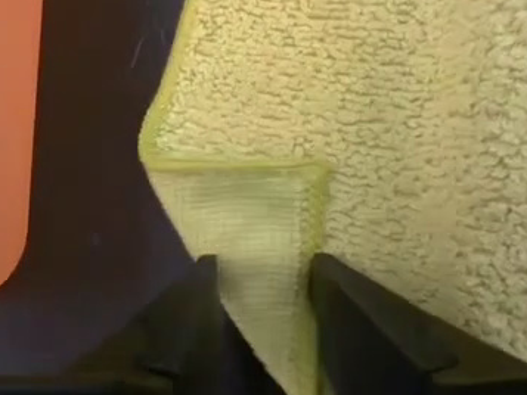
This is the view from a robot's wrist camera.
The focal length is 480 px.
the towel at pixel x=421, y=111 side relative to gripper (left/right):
Right.
